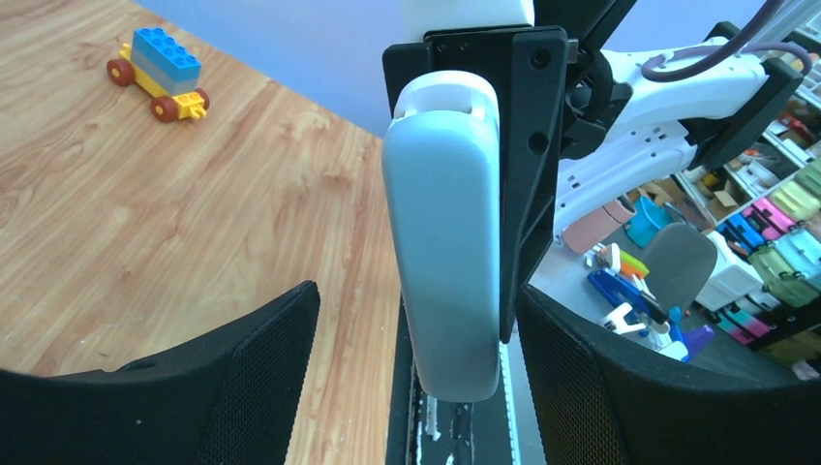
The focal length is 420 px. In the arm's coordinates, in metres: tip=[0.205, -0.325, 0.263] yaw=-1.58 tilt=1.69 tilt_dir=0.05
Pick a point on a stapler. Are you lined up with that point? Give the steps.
Stapler: pixel (440, 242)
Going straight down, the gripper lands: below the image
Gap right in the image: about -0.013 m
Gap up in the image: about -0.016 m, ignoring height (the point only appears above the landing spot because of the viewpoint)
Image right, in the arm's axes = (cos(yaw), sin(yaw)) = (cos(-1.58), sin(-1.58)) = (-0.009, -1.000)
Image up, in the arm's axes = (-sin(yaw), cos(yaw)) = (1.000, -0.009)
Move = gap right * image right + gap up * image up = -0.013 * (-0.009, -1.000) + (-0.016) * (1.000, -0.009) = (-0.016, 0.013) m
Goal = tip + move = (0.205, -0.325) + (-0.016, 0.013) = (0.189, -0.312) m
Distance to move = sqrt((-0.016)^2 + 0.013^2) = 0.021 m
Lined up (within 0.02 m)? 0.021 >= 0.02, so no
